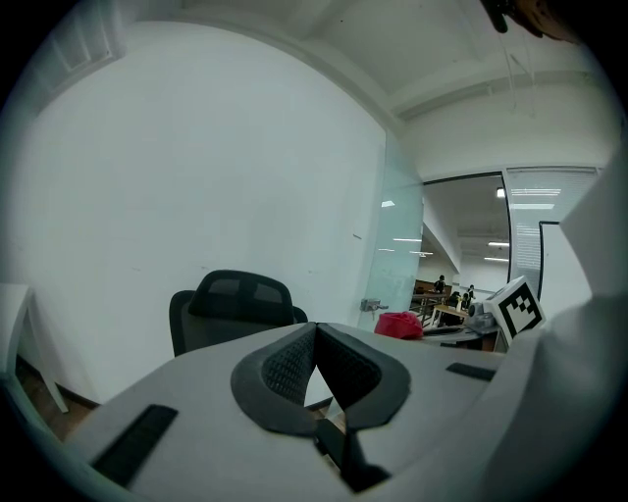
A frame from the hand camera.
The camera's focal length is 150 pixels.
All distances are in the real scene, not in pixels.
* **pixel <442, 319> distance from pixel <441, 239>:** 80 inches
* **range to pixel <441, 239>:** 107 inches
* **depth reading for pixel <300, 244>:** 29 inches
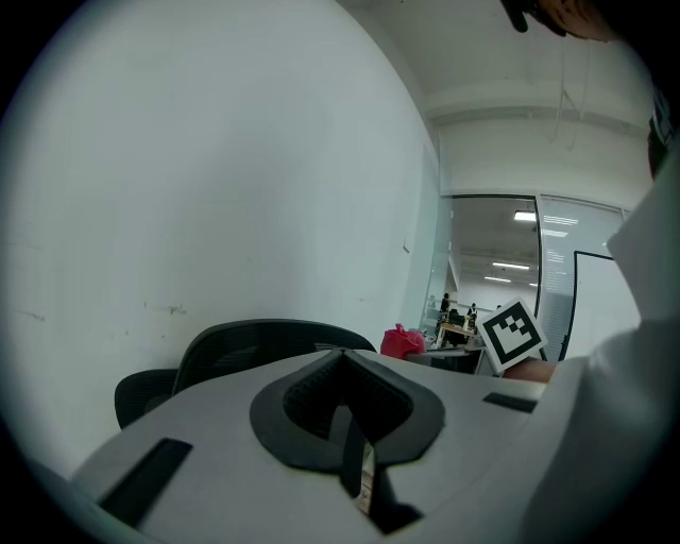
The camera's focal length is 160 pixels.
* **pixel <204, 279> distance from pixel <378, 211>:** 22 inches
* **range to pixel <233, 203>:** 9 inches
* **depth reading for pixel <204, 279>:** 8 inches
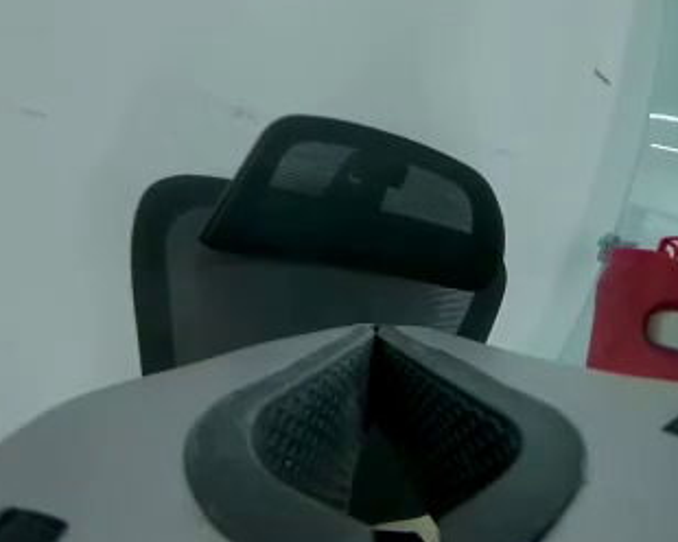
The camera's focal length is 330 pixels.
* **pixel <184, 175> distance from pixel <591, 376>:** 17 inches
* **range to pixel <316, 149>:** 14 inches
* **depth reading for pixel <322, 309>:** 18 inches
